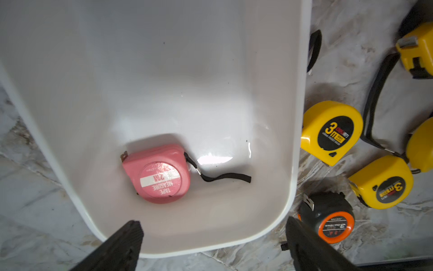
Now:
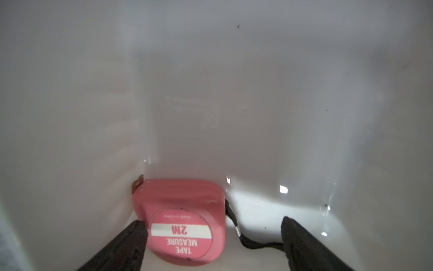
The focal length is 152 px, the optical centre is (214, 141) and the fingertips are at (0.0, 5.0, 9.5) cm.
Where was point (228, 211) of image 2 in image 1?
[188, 159]
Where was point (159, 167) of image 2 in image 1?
[135, 142]
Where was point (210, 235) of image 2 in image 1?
[179, 175]
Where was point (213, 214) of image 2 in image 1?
[177, 161]
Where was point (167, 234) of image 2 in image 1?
[152, 182]
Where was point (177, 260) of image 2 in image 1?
[163, 199]
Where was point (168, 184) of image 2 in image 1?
[145, 152]
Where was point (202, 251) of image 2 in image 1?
[177, 188]
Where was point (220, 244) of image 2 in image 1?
[187, 179]
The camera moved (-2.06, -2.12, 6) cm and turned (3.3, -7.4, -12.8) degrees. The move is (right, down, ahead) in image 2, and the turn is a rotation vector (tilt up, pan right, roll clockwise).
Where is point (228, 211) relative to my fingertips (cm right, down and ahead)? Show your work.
In image 1: (188, 159)
Lens distortion: small
Corrected for the turn = (188, 159) rotated by (-3.3, 7.4, 12.8) degrees = (203, 164)
Parallax in y = 164 - 211 = -47 px
Pixels from centre = 164 - 141 = 23 px
Depth = (focal length · move down - pixels from centre · move ahead) / parallax = (152 · (-2.12) - 23 · 6) / (-47) = (-322.24 - 138) / (-47) = -460.24 / (-47) = 9.8 cm
Right of the camera ≈ 1.0 cm
Down from the camera ≈ 4.2 cm
Offset = (right, down, depth) - fingertips = (1.0, 4.2, 9.8) - (0.0, 5.0, 9.5) = (1.0, -0.8, 0.3) cm
If I closed now, would that point be between the fingertips? maybe
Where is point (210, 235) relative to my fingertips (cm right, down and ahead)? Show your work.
In image 1: (179, 175)
Lens distortion: small
Corrected for the turn = (179, 175) rotated by (-3.3, 7.4, 12.8) degrees = (191, 177)
Parallax in y = 177 - 235 = -58 px
Pixels from centre = 177 - 141 = 36 px
Depth = (focal length · move down - pixels from centre · move ahead) / parallax = (152 · (-2.12) - 36 · 6) / (-58) = (-322.24 - 216) / (-58) = -538.24 / (-58) = 9.3 cm
Right of the camera ≈ -0.2 cm
Down from the camera ≈ 5.4 cm
Offset = (right, down, depth) - fingertips = (-0.2, 5.4, 9.3) - (0.0, 5.0, 9.5) = (-0.2, 0.4, -0.2) cm
If I closed now, would that point be between the fingertips? yes
